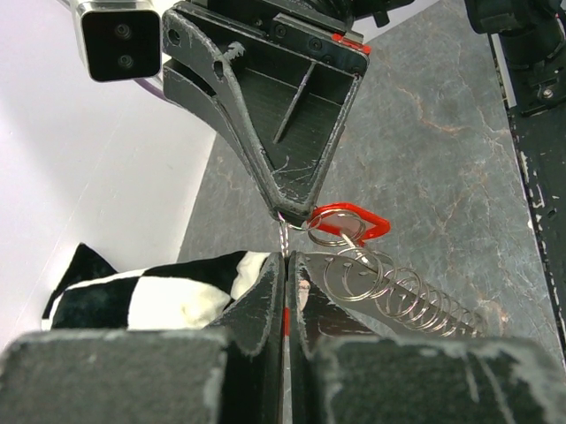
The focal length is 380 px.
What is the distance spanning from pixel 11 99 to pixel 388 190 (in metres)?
0.72

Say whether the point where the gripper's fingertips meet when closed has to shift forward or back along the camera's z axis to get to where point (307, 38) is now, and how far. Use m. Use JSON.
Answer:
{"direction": "forward", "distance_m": 0.030}

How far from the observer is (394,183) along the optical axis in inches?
22.26

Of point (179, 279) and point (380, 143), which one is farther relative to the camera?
point (380, 143)

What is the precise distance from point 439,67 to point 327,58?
1.743ft

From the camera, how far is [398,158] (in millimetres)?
584

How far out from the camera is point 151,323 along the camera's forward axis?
538 millimetres

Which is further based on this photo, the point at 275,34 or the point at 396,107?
the point at 396,107

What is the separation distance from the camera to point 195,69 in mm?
189

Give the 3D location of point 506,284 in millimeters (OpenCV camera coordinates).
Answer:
(237, 77, 396)

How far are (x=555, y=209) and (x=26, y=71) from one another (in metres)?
0.93

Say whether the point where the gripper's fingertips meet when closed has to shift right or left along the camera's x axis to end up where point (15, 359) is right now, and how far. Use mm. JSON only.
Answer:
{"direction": "left", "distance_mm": 25}

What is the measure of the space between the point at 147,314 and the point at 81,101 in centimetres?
55.1

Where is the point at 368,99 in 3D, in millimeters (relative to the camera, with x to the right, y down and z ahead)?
(159, -210, 708)

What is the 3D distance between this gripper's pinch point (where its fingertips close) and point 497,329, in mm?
333

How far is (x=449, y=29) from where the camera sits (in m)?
0.66

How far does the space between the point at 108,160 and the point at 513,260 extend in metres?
0.80

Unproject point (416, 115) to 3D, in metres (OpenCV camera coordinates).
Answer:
(0.213, -0.155, 0.605)

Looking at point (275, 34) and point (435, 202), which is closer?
point (275, 34)

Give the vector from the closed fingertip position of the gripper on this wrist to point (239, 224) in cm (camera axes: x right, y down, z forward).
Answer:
(-9.1, 0.7, 63.5)

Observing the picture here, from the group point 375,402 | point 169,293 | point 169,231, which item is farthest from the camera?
point 169,231

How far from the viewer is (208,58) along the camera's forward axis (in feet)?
0.58

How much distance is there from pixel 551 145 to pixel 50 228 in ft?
2.68

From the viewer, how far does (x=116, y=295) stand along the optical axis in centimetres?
57.8

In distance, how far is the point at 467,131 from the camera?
20.65 inches

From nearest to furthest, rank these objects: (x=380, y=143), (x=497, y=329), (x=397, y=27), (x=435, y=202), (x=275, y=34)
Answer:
(x=275, y=34) → (x=497, y=329) → (x=435, y=202) → (x=380, y=143) → (x=397, y=27)

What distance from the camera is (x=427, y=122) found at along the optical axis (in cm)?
58.3
